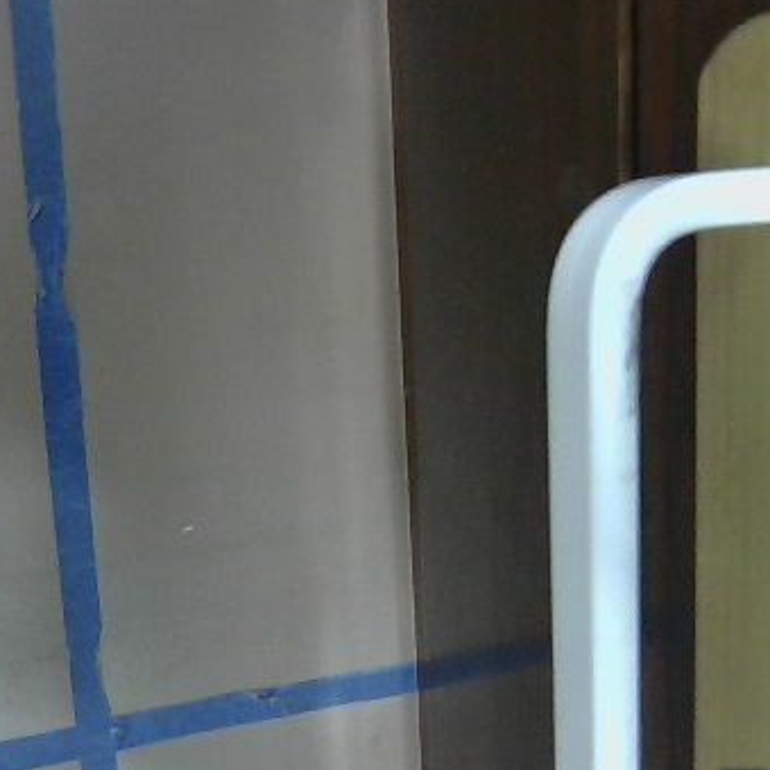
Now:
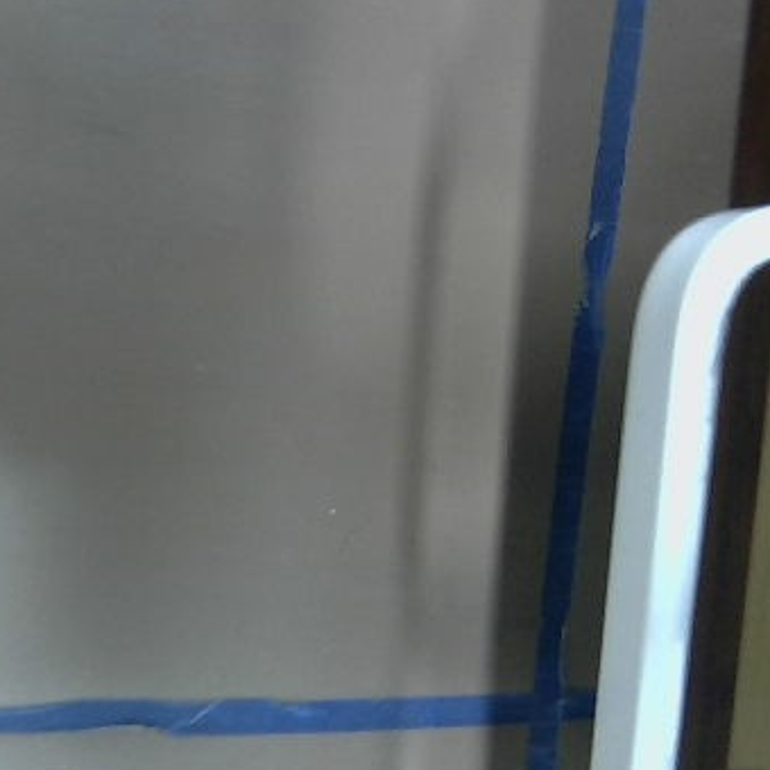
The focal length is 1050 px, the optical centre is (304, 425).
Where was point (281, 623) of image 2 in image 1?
out of view
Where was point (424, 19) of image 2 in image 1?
out of view
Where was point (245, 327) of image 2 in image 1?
out of view
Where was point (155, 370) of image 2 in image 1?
out of view
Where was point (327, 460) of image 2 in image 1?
out of view
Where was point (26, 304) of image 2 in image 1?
out of view
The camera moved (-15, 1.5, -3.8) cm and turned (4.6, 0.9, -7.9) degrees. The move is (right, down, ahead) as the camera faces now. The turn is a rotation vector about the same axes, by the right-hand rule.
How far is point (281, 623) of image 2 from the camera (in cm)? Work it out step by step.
In image 1: out of view, so can't triangulate
Depth by eye ≈ 29.9 cm
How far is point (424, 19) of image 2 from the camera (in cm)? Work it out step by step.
In image 1: out of view, so can't triangulate
Depth by eye ≈ 28.7 cm
